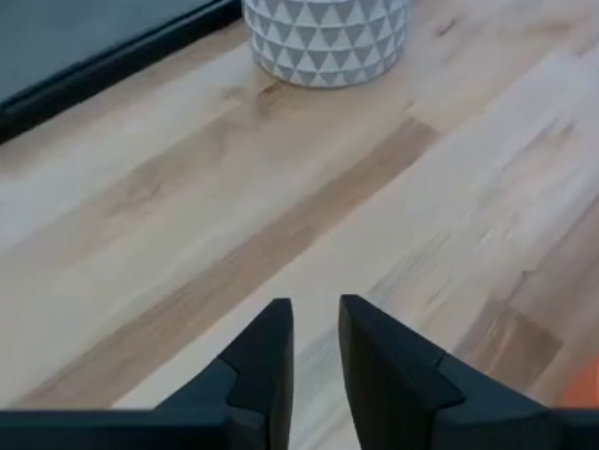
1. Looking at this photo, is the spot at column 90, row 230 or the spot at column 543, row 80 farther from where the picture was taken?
The spot at column 543, row 80, by depth.
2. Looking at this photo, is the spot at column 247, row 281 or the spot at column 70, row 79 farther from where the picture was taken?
The spot at column 70, row 79, by depth.
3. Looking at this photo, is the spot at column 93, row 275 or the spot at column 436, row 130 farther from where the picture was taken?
The spot at column 436, row 130, by depth.
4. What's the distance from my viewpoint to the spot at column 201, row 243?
Somewhere near 11.2 in.
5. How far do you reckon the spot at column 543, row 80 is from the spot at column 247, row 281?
11.1 in or so.
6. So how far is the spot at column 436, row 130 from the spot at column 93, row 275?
Around 9.9 in, point to point.
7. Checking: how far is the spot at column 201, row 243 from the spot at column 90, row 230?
Around 2.9 in.
